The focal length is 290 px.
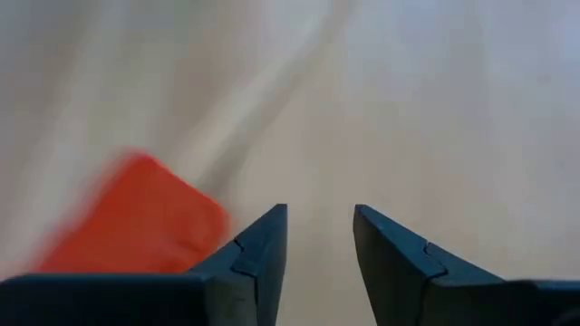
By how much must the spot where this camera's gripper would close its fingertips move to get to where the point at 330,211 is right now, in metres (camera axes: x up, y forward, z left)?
(-0.003, 0.035, -0.008)

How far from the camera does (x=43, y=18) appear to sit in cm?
15.9

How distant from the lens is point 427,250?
0.07 m

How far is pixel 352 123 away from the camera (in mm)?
160

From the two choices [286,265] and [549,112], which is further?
[549,112]

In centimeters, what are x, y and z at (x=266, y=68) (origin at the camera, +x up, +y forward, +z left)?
(5.5, 16.4, 1.5)

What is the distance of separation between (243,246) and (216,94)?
0.11m

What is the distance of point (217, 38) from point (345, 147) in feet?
0.31

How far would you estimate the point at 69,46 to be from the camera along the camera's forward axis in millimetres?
156

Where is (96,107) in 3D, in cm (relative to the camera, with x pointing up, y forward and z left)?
(3.0, 14.8, 10.0)

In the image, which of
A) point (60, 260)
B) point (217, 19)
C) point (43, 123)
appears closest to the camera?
point (60, 260)

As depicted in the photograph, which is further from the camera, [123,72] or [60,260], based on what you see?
[123,72]

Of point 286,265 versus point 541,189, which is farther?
point 541,189

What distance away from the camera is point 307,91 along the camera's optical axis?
6.41 inches

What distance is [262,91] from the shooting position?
160 millimetres

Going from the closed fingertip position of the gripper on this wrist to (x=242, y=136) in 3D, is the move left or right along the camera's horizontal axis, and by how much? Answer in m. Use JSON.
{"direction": "left", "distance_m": 0.036}

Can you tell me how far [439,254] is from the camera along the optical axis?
6.7 cm

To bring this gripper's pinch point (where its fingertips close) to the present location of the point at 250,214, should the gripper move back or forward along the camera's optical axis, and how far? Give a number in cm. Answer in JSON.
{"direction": "forward", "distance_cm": 3.1}

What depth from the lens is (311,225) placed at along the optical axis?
142 millimetres

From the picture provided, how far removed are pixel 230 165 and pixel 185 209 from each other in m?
0.03

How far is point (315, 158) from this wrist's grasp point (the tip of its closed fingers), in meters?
0.05

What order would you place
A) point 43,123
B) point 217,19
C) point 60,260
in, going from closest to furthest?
point 60,260
point 43,123
point 217,19

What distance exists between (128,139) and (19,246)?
64 millimetres

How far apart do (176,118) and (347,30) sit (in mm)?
113

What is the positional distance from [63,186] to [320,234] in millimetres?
122

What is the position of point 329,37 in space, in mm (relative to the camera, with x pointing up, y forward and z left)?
(77, 175, -22)

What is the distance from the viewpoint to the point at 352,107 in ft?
0.53
